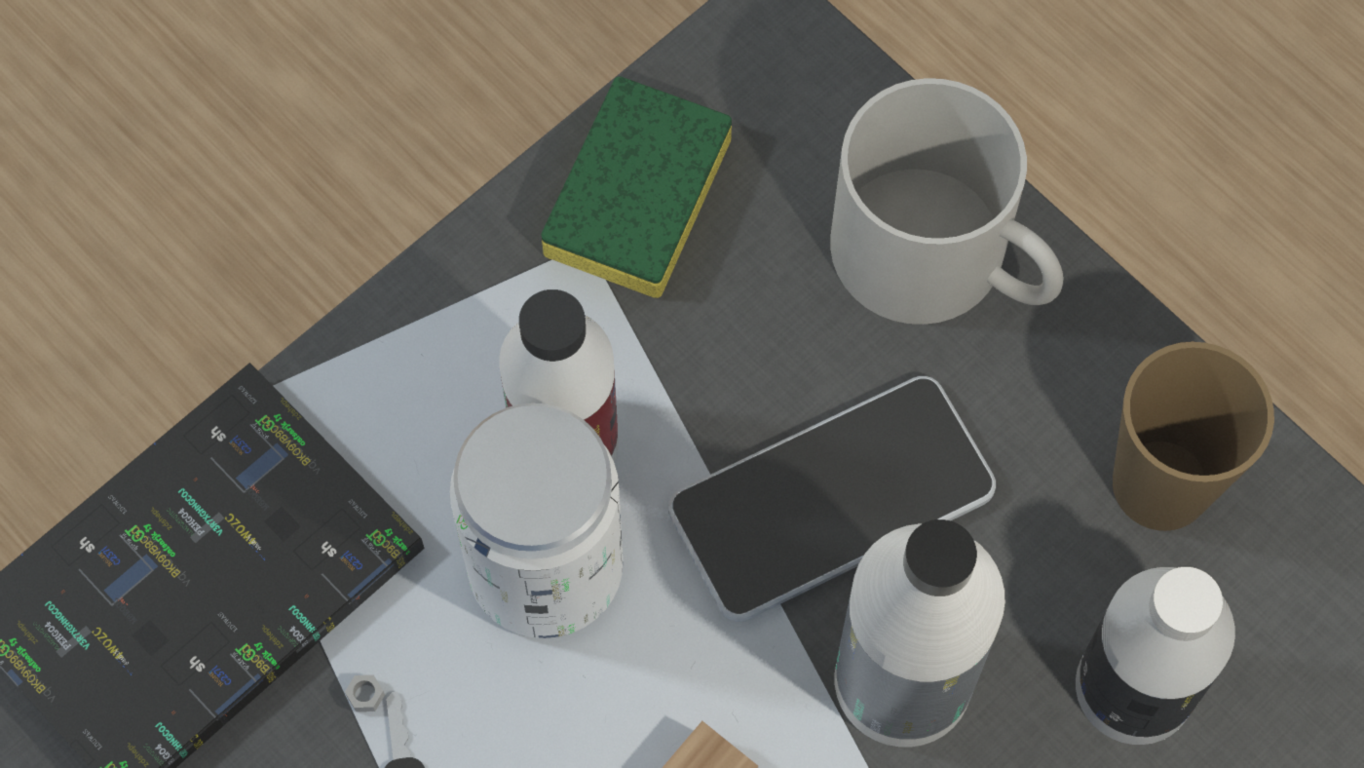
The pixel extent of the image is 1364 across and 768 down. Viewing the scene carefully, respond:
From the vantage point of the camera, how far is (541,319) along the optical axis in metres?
1.164

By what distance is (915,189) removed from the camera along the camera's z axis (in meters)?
1.360

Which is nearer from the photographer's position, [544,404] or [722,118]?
[544,404]

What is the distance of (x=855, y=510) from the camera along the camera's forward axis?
1286mm

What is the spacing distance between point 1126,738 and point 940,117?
323 millimetres

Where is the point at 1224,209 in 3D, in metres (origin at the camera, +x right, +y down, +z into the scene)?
(0.433, -0.140, 2.067)

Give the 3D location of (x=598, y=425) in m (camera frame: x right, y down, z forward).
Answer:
(-0.040, 0.020, 1.233)

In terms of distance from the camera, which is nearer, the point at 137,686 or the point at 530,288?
the point at 137,686

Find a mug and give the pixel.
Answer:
(938, 190)

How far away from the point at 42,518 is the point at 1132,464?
1.019m

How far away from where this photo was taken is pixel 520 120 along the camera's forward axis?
2.095 metres

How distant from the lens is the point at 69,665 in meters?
1.247

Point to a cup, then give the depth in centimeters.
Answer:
(1188, 432), 129.1 centimeters

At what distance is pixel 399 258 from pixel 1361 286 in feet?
3.195

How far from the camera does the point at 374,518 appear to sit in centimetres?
127.6

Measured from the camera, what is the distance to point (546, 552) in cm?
115.3

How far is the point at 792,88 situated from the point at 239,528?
1.238 feet

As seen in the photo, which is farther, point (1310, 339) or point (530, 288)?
point (1310, 339)

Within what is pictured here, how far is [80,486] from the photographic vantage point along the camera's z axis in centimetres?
197.5
